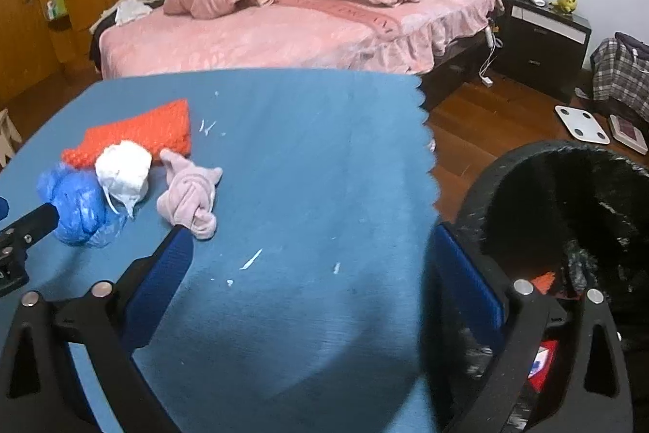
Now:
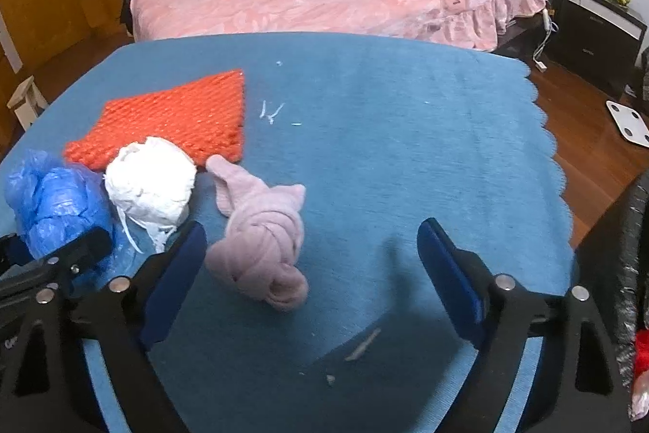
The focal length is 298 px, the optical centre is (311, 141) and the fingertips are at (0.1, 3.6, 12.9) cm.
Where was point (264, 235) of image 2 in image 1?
[189, 187]
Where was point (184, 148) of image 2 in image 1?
[146, 150]
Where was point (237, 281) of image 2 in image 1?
[173, 216]
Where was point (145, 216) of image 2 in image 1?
[121, 189]
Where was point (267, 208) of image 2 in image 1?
[192, 173]
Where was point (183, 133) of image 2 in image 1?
[145, 141]
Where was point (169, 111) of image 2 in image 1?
[135, 129]
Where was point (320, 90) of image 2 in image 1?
[242, 110]
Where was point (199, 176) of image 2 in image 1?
[156, 166]
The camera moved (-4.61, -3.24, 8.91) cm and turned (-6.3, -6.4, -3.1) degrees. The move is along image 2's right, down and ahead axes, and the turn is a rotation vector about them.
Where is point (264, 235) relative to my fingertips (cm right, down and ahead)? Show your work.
Match in image 1: (189, 187)
Lens distortion: small
With the camera's turn undone = (189, 187) rotated by (6.3, 6.4, 3.1) degrees = (226, 147)
Disparity in y = 147 − 235 = -88 px
Pixels from centre = 147 − 141 = 6 px
Depth = (focal length × move down − pixels from centre × move ahead) ÷ disparity = (298 × (-3.24) − 6 × 8.91) ÷ (-88) = (-965.52 − 53.46) ÷ (-88) = -1018.98 ÷ (-88) = 11.6 cm
Right of the camera ≈ -1.9 cm
Down from the camera ≈ 3.8 cm
Offset = (right, down, depth) − fingertips = (-1.9, 3.8, 11.6) − (0.1, 3.6, 12.9) = (-2.0, 0.2, -1.3) cm
Between the fingers? maybe
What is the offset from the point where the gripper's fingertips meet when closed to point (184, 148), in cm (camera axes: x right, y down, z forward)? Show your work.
Match in image 1: (146, 150)
Lens distortion: noticeable, but triangulation still works here
With the camera's turn undone = (146, 150) rotated by (6.3, 6.4, 3.1) degrees = (187, 110)
Disparity in y = 110 − 148 = -38 px
Pixels from centre = 110 − 141 = -31 px
Depth = (focal length × move down − pixels from centre × move ahead) ÷ disparity = (298 × (-3.24) − (-31) × 8.91) ÷ (-38) = (-965.52 − (-276.21)) ÷ (-38) = -689.31 ÷ (-38) = 18.1 cm
Right of the camera ≈ -8.3 cm
Down from the camera ≈ 0.4 cm
Offset = (right, down, depth) − fingertips = (-8.3, 0.4, 18.1) − (0.1, 3.6, 12.9) = (-8.4, -3.2, 5.2) cm
Between the fingers? no
